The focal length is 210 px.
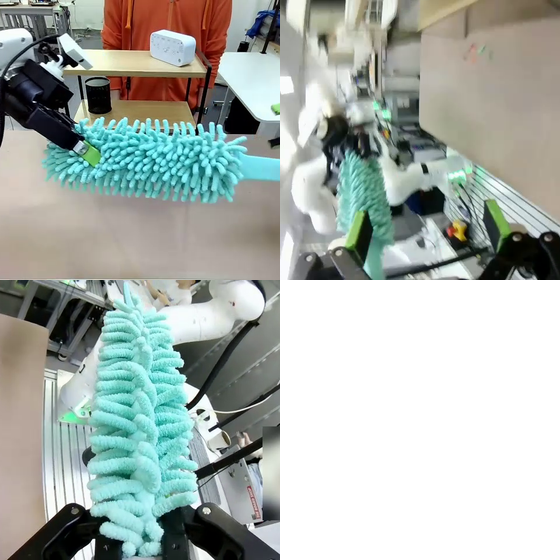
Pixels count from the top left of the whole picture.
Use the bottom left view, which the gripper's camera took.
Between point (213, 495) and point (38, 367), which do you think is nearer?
point (38, 367)

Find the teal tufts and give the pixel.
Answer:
(137, 432)

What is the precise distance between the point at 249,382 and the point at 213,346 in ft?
2.532

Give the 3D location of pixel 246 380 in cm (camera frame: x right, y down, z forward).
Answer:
(126.5, -48.3, 226.1)

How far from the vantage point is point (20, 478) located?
0.391 metres

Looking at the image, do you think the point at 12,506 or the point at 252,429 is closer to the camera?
the point at 12,506

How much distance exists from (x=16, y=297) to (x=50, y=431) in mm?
2410

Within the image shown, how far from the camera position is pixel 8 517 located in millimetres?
327

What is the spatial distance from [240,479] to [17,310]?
8.447ft

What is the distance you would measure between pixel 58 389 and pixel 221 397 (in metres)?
2.247

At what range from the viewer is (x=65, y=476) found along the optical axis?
565 mm

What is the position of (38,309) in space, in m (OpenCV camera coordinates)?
(-1.034, -1.168, 1.806)

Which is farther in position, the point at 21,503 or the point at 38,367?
the point at 38,367

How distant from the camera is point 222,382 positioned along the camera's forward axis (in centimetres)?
250.4

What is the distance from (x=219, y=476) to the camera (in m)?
0.916

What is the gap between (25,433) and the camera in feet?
1.510

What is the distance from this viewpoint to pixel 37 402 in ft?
1.761

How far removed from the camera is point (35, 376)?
0.587 metres
